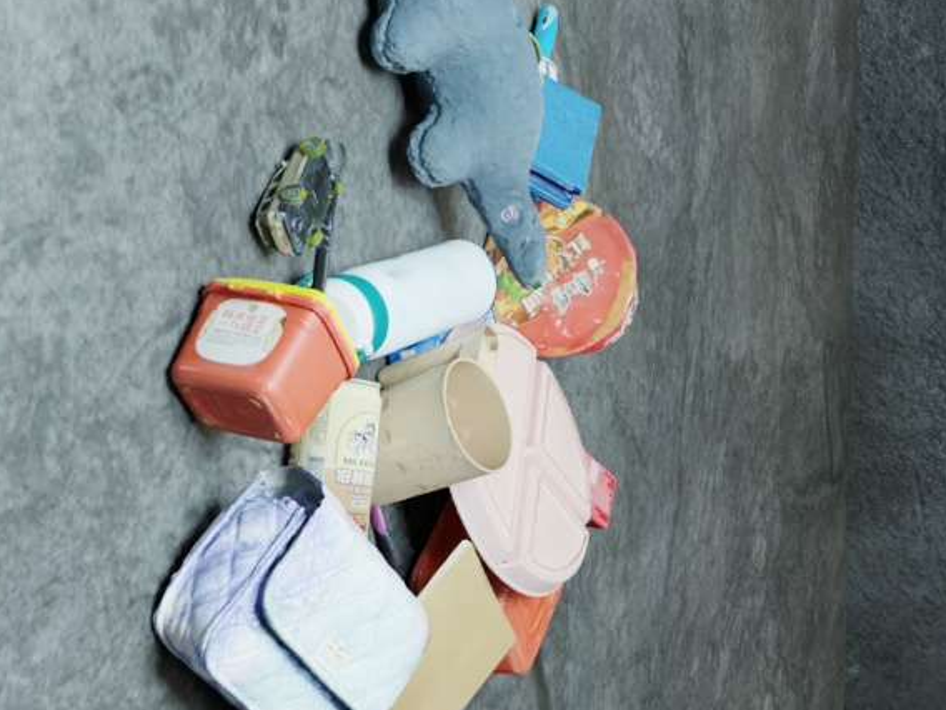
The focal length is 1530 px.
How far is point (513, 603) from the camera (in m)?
1.253
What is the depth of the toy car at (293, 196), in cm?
99.6
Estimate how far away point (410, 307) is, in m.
1.066
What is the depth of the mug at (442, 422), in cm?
109.7
